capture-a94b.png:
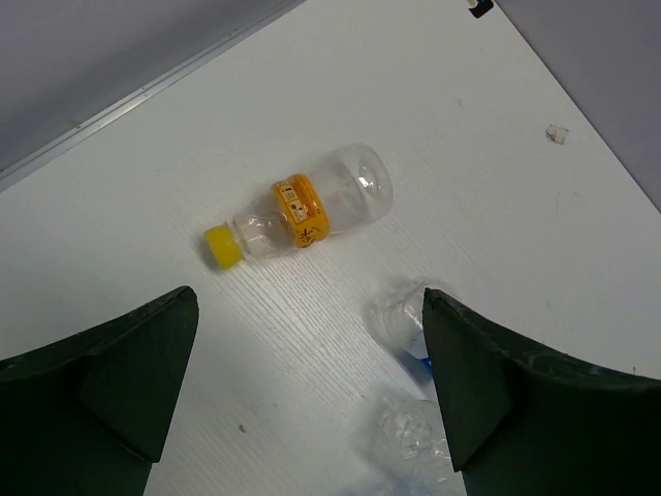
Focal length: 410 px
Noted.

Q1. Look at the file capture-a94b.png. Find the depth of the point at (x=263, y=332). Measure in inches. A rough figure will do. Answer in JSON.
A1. {"result_in": 13}

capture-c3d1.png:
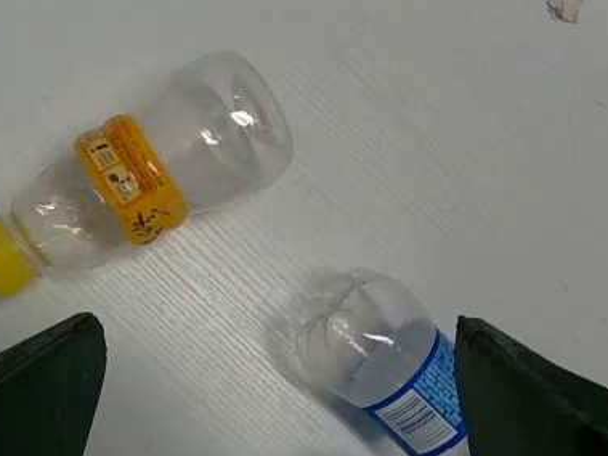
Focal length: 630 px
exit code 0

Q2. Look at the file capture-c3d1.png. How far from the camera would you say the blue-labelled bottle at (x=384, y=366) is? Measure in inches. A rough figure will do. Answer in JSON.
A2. {"result_in": 11}

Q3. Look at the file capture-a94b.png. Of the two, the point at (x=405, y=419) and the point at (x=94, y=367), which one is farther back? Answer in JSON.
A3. {"result": "point at (x=405, y=419)"}

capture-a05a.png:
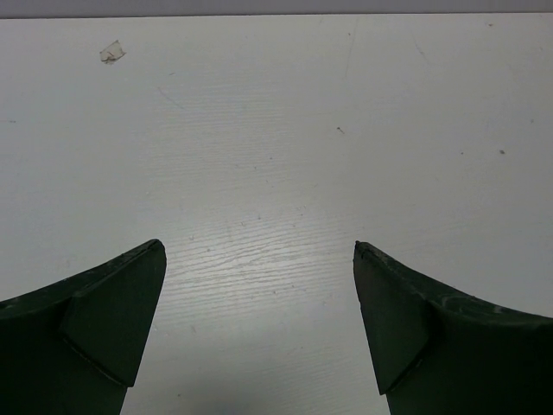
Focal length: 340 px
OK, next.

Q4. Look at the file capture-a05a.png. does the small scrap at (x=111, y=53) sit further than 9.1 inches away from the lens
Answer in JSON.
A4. {"result": true}

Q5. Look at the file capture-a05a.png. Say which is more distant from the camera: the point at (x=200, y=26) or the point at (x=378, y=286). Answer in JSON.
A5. {"result": "point at (x=200, y=26)"}

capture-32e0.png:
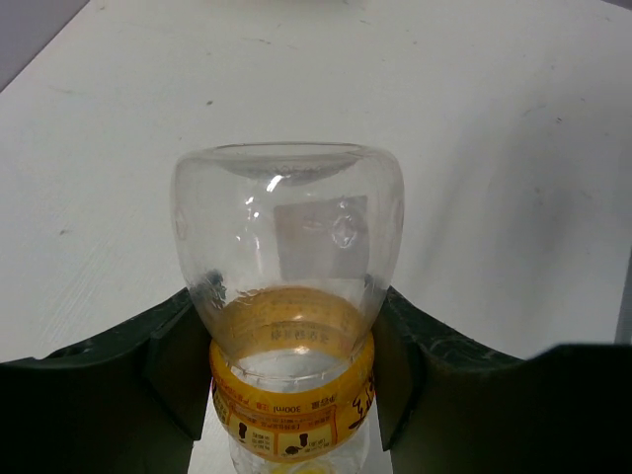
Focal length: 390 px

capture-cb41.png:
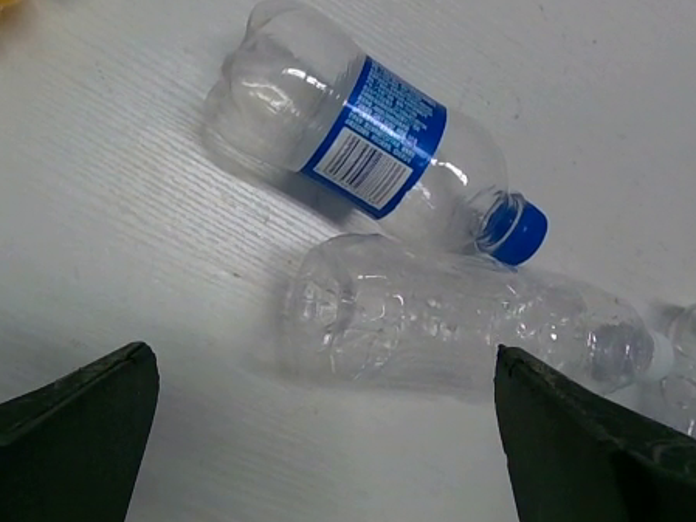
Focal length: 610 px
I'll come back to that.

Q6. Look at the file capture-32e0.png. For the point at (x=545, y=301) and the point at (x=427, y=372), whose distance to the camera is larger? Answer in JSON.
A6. {"result": "point at (x=545, y=301)"}

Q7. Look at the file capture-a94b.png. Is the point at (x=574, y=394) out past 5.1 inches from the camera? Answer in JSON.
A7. {"result": false}

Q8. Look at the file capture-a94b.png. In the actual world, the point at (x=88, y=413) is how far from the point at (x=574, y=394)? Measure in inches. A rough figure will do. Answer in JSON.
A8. {"result_in": 4}

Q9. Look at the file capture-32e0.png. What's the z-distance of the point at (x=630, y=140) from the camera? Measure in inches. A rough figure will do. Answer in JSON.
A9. {"result_in": 18}

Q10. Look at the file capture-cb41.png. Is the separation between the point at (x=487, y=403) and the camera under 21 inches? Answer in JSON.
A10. {"result": true}

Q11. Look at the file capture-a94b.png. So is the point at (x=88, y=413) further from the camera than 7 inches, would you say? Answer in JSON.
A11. {"result": false}

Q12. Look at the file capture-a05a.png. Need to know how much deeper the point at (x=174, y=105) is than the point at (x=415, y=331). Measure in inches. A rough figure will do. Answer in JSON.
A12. {"result_in": 11}

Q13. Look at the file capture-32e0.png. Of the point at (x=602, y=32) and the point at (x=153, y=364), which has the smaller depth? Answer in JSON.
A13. {"result": "point at (x=153, y=364)"}

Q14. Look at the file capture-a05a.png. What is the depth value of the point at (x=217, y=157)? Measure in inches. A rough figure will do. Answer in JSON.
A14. {"result_in": 14}

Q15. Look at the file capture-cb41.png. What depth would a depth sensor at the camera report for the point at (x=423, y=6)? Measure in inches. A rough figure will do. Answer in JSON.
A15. {"result_in": 12}

